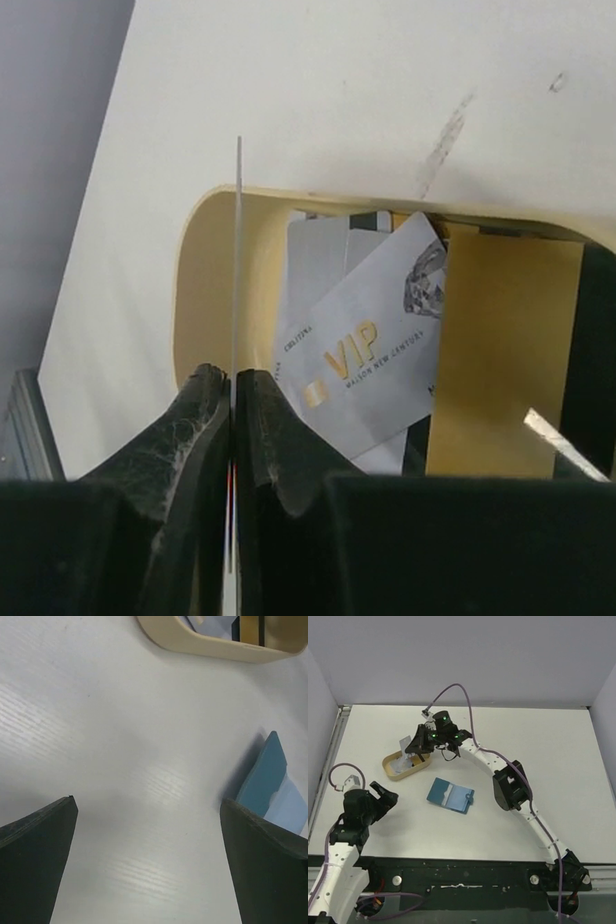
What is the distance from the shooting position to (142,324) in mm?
370

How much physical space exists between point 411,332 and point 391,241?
0.099 ft

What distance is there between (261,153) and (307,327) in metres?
0.086

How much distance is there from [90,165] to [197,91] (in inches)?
8.99

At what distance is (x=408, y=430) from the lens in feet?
0.641

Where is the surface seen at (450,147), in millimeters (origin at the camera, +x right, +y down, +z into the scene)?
(44, -50, 190)

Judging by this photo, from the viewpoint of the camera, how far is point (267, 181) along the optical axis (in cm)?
26.4

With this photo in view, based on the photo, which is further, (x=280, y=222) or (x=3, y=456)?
(x=3, y=456)

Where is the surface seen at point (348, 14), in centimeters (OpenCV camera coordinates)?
(1.5, -10.9, 22.0)

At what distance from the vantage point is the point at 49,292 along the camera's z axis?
1.878 feet

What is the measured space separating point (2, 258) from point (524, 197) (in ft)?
1.597

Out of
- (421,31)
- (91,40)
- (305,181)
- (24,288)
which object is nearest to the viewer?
(421,31)

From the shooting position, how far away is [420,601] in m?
0.031

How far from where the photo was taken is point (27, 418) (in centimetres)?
58.4

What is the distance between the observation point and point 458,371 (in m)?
0.180

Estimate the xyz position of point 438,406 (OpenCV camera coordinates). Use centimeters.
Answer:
(3.9, 3.0, 18.6)

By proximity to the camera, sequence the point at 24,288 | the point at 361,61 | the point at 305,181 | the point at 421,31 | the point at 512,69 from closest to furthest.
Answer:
the point at 512,69 < the point at 421,31 < the point at 361,61 < the point at 305,181 < the point at 24,288

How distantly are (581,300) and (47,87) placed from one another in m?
0.425

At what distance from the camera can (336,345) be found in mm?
221

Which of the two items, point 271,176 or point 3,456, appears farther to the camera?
point 3,456

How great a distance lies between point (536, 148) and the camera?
169mm

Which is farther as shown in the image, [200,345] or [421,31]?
[200,345]

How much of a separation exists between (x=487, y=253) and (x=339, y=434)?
0.285ft
